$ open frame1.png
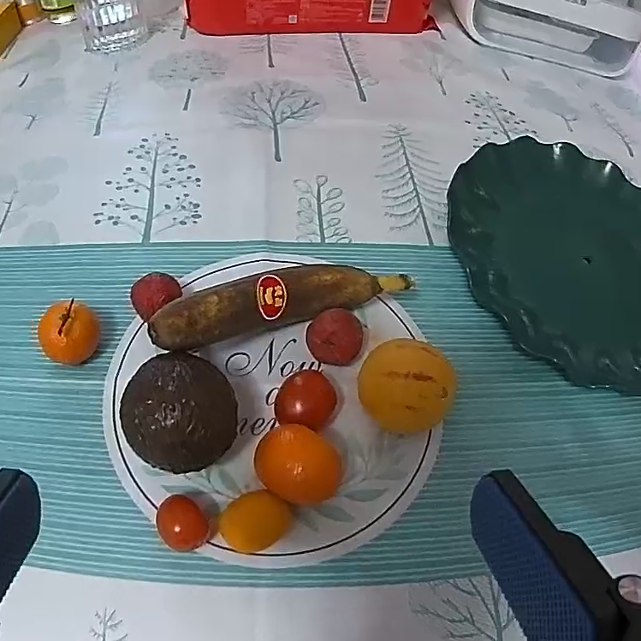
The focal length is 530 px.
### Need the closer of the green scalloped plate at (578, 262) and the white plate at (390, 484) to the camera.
The white plate.

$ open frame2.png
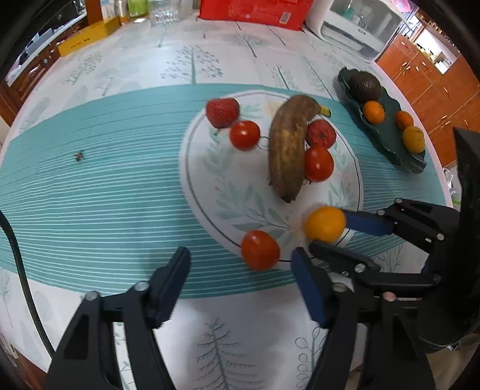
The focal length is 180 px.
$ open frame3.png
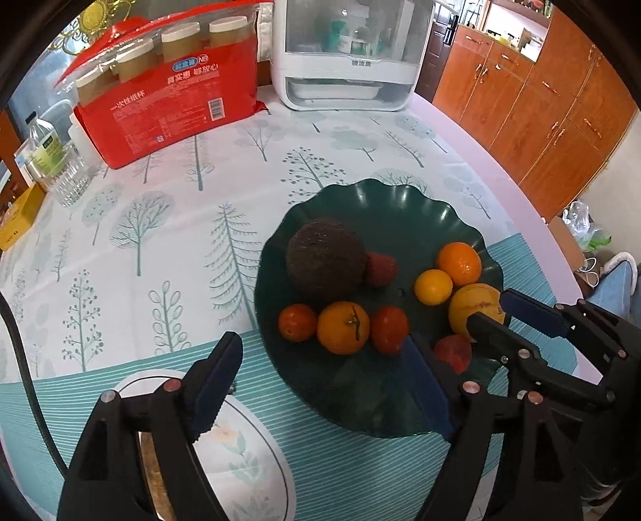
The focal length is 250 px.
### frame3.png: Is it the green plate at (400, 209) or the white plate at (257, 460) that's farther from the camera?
The green plate.

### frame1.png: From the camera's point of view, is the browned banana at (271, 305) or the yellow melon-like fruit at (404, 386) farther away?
The browned banana.

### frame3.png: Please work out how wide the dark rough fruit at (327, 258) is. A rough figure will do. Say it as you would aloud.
Fifty-nine millimetres.

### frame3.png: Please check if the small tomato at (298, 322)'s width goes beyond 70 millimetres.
No.

